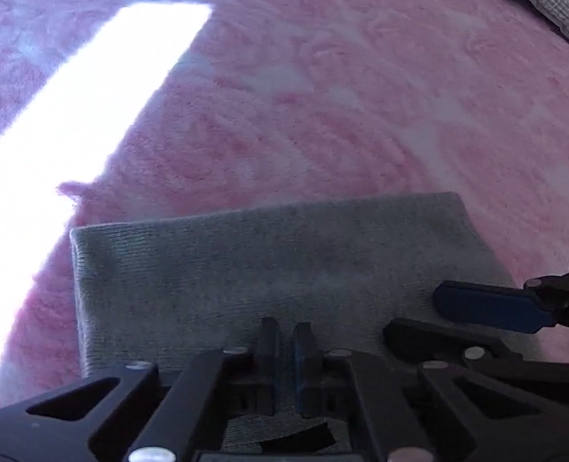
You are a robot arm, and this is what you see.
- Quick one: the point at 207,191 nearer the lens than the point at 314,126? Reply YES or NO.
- YES.
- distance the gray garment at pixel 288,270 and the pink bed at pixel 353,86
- 24.3 cm or so.
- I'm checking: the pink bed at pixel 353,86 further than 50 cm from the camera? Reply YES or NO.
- NO.
